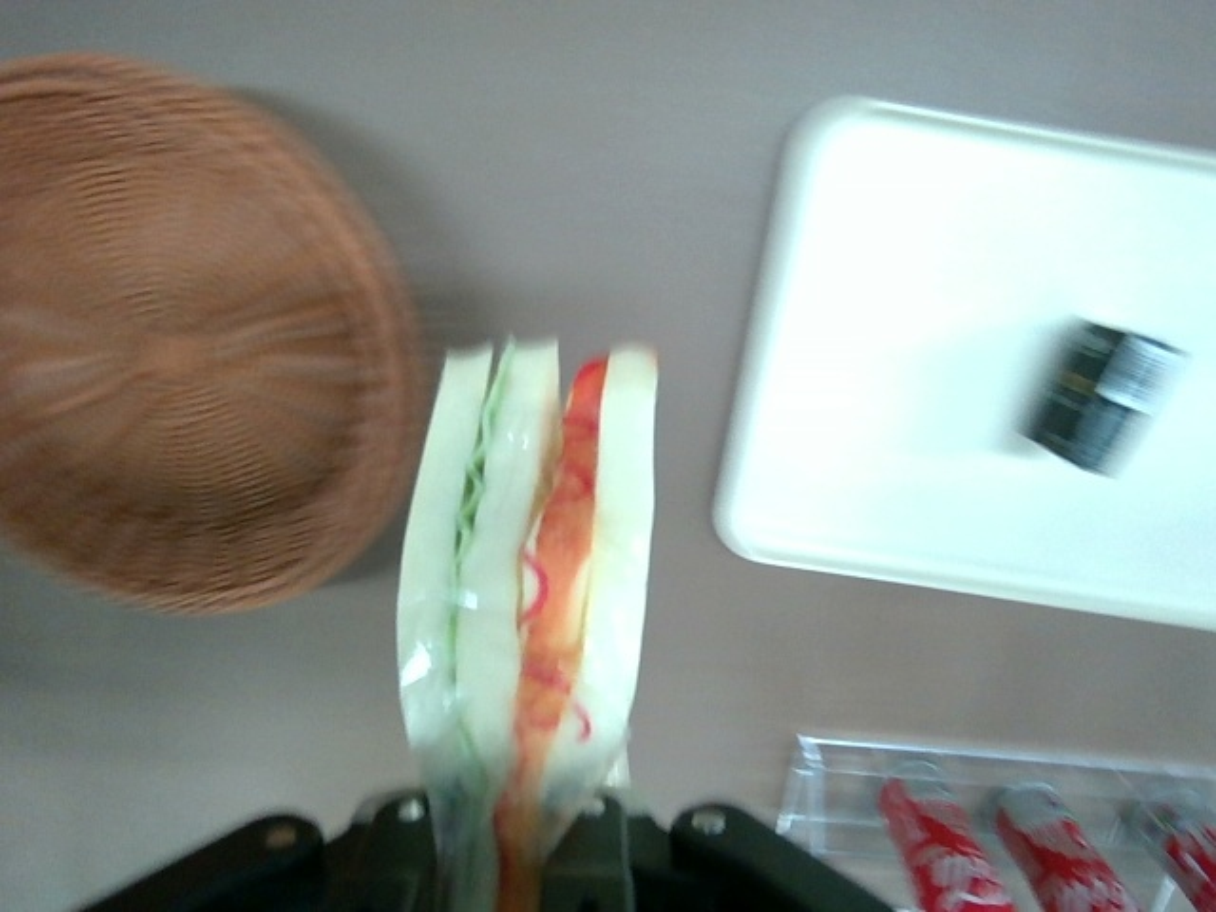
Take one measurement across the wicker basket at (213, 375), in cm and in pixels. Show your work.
Real size ~ 28.0 cm
Edge pixels: (213, 90), (213, 610)
Apparent size = 610 - 90 = 520 px
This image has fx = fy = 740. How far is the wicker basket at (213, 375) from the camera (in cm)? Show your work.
Distance = focal length * real size / apparent size = 740 * 28.0 / 520 = 39.8 cm
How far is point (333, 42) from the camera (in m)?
0.377
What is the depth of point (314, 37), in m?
0.376
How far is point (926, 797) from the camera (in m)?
0.506
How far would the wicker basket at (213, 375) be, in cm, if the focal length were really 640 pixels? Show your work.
Distance = focal length * real size / apparent size = 640 * 28.0 / 520 = 34.5 cm
